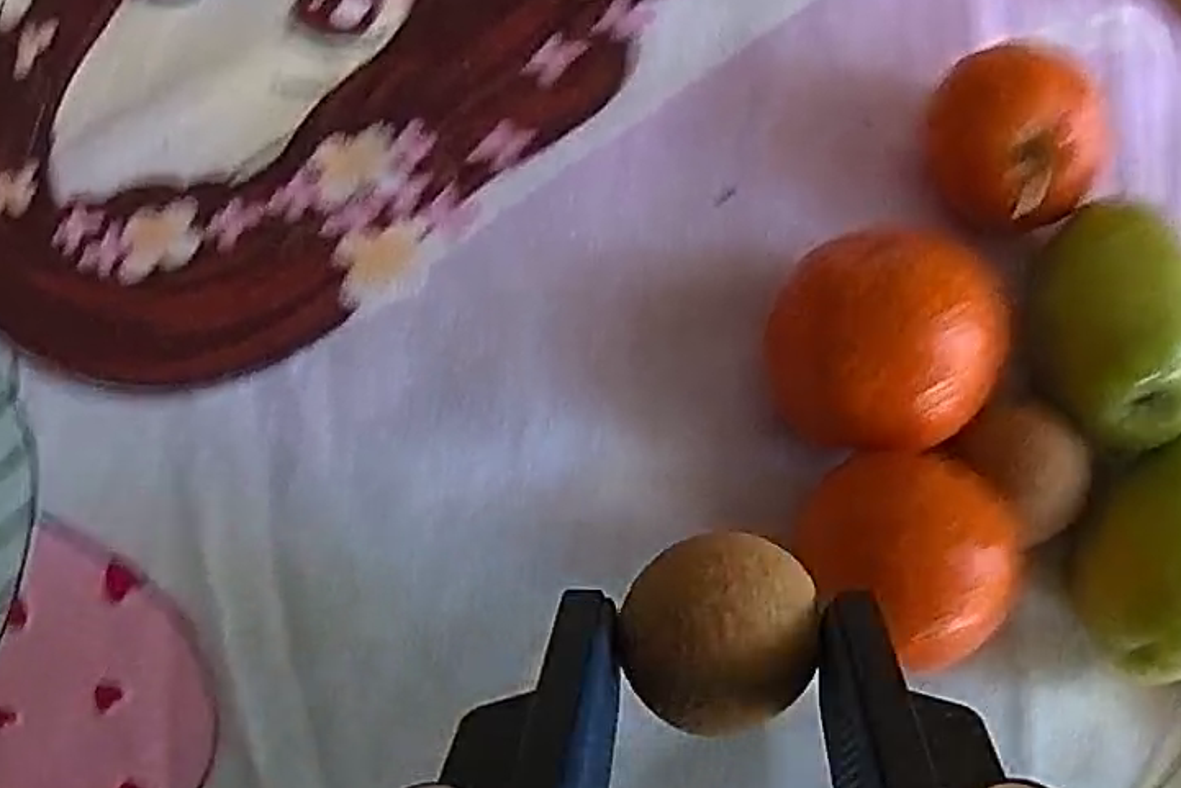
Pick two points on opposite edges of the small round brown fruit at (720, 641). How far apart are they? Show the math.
Actual size ≈ 2.5 cm
Endpoints: (709, 535), (731, 733)
Size in pixels = √((731 - 709)² + (733 - 535)²) = 199 px
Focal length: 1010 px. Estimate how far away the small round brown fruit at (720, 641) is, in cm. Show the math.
Depth = focal length · actual size / size in pixels = 1010 · 2.5 / 199 = 12.7 cm
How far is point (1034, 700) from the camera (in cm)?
17.1
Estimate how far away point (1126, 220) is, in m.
0.177
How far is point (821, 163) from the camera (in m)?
0.200
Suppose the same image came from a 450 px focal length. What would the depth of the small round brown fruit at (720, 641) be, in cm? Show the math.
Depth = focal length · actual size / size in pixels = 450 · 2.5 / 199 = 5.7 cm
